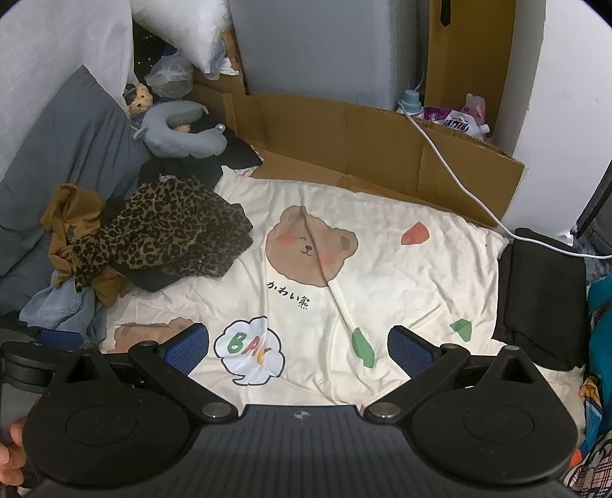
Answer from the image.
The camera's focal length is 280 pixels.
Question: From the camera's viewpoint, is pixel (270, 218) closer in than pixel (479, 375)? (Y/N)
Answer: N.

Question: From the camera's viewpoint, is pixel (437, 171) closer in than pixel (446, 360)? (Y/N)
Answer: N.

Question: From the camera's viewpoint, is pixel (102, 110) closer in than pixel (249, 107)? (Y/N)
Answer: Y.

